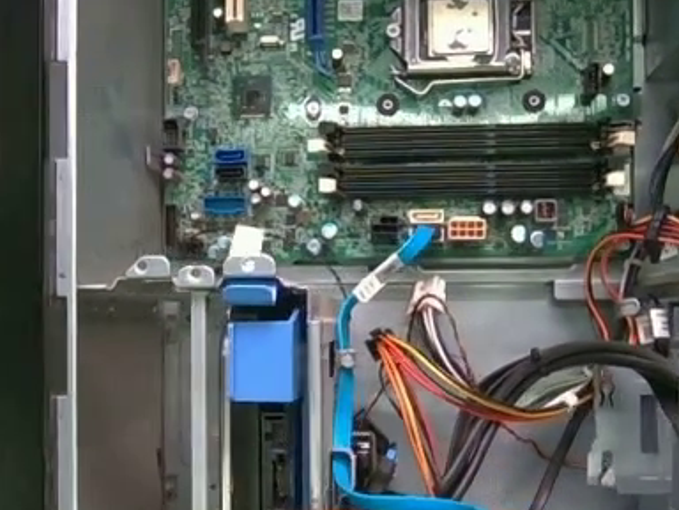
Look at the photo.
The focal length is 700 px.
Is pixel (103, 236) in front of the disk seen at (266, 369), as seen from the camera? Return a boolean. -> False
Is pixel (161, 144) in front of pixel (289, 319), as seen from the camera? Return a boolean. -> False
Is pixel (243, 381) in front of pixel (513, 183), as seen from the camera? Return a boolean. -> True
Please verify whether the lens is less than 9.5 cm from pixel (188, 278). Return a boolean. -> False
What's the straight distance from the disk seen at (266, 369) over to pixel (161, 144) in centimetres? -> 19.4 cm
Range to pixel (16, 179) in centimetres? -> 22.5 cm
What is the direct line distance between pixel (188, 278) and pixel (16, 179) in centimetres? -> 6.3 cm
